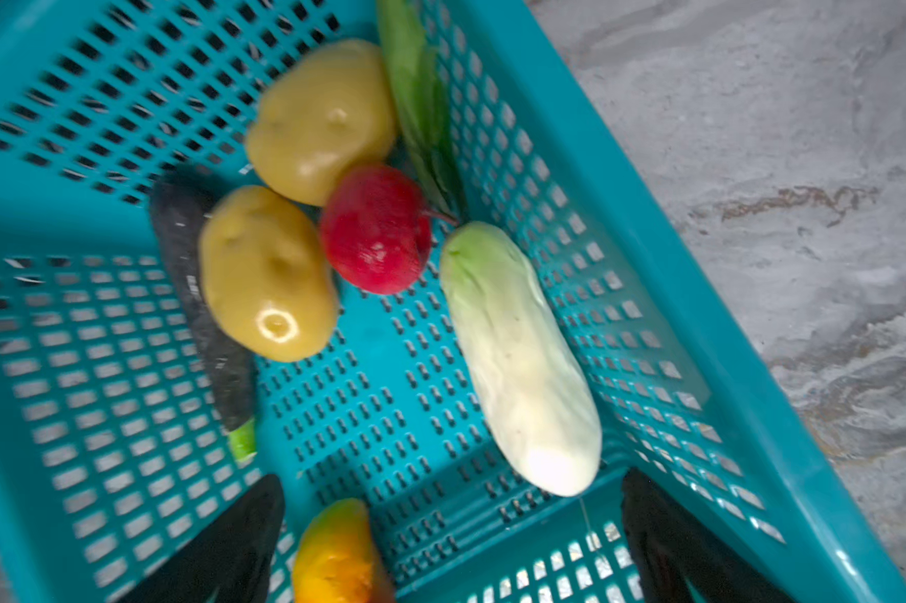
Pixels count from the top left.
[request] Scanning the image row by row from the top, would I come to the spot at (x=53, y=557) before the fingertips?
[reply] No.
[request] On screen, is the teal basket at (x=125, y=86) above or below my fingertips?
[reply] The teal basket at (x=125, y=86) appears above the fingertips in the photo.
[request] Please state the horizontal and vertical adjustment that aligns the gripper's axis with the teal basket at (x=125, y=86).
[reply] Aligning the claw with the teal basket at (x=125, y=86) in the gripper frame takes 15.8cm to the left and 9.9cm up.
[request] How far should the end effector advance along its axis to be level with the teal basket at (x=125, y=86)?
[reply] Estimated 13.3cm.
